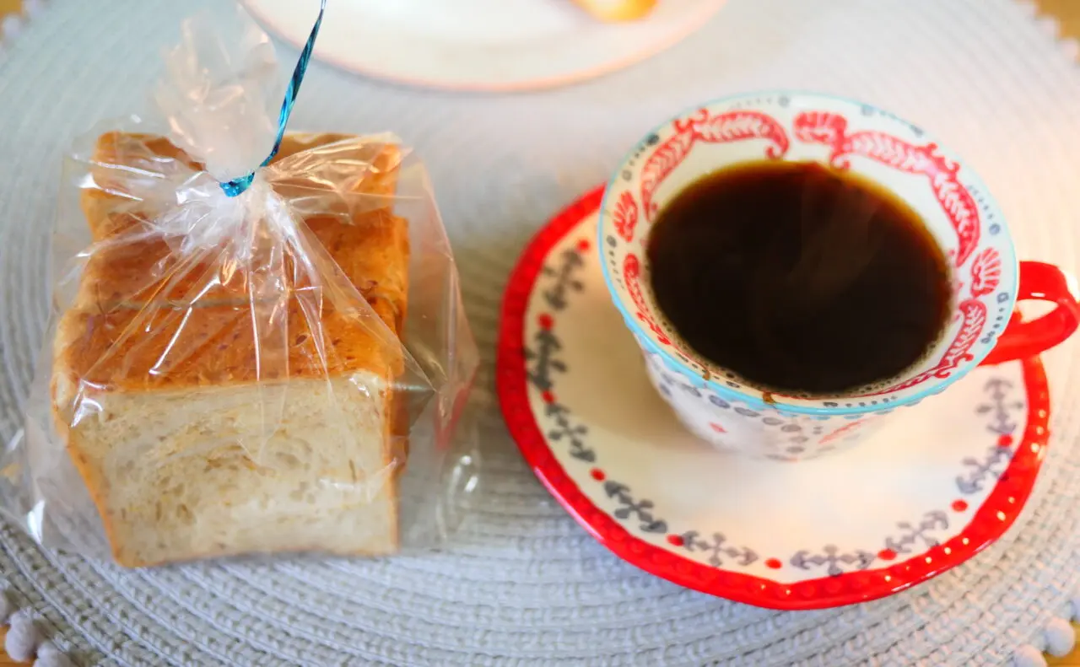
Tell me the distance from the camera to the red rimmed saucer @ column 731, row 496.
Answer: about 0.37m
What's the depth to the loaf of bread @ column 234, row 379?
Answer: about 0.35m
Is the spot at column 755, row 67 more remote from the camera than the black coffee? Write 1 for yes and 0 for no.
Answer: 1
